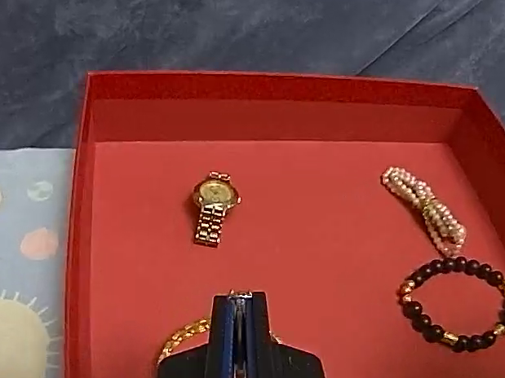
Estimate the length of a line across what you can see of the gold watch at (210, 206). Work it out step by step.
Real size ≈ 4.0 cm
Edges: (193, 241), (227, 174)
Size in the image = √((227 - 193)² + (241 - 174)²) = 75 px
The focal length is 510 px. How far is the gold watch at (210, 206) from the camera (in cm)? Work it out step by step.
Depth = focal length × real size / size in the image = 510 × 4.0 / 75 = 27.2 cm
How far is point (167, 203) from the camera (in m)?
0.261
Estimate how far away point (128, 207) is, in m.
0.255
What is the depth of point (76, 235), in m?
0.192
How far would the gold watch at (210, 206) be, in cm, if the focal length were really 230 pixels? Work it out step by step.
Depth = focal length × real size / size in the image = 230 × 4.0 / 75 = 12.3 cm
